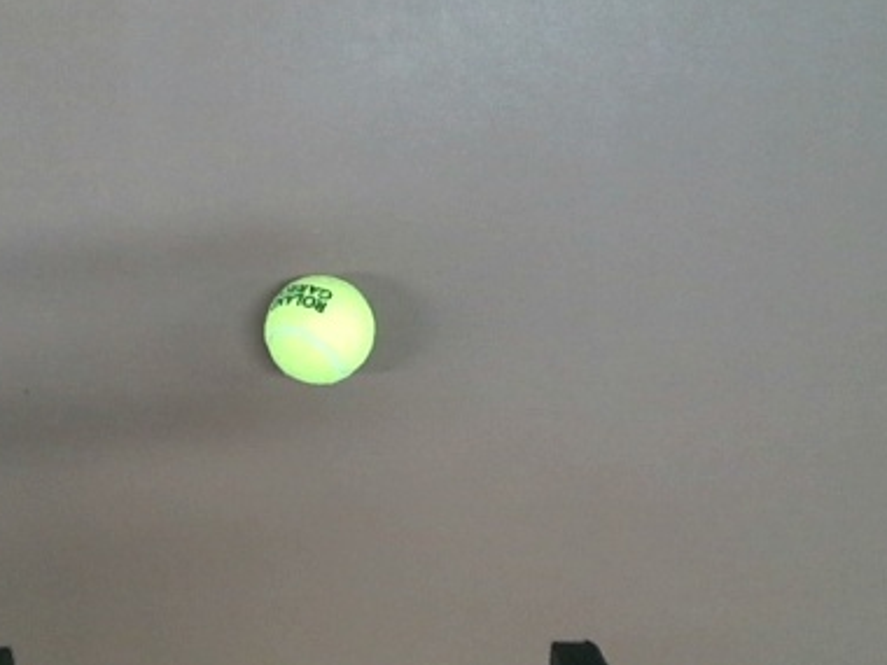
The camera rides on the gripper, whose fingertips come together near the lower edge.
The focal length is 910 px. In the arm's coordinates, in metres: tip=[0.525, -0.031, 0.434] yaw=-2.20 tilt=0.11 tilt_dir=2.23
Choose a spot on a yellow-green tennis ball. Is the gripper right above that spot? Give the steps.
Yellow-green tennis ball: pixel (320, 320)
Spot straight below the gripper: (339, 281)
Error right in the image ≈ -0.011 m
Error up in the image ≈ -0.019 m
Image right, in the arm's axes = (cos(yaw), sin(yaw)) = (cos(-2.20), sin(-2.20)) = (-0.589, -0.808)
Image up, in the arm's axes = (-sin(yaw), cos(yaw)) = (0.808, -0.589)
Move = error right * image right + error up * image up = -0.011 * (-0.589, -0.808) + (-0.019) * (0.808, -0.589) = (-0.009, 0.020) m
New position = tip + move = (0.525, -0.031) + (-0.009, 0.020) = (0.516, -0.011) m
Distance to move = sqrt((-0.009)^2 + 0.020^2) = 0.022 m
Lined up (within 0.02 m)? 0.022 >= 0.02, so no
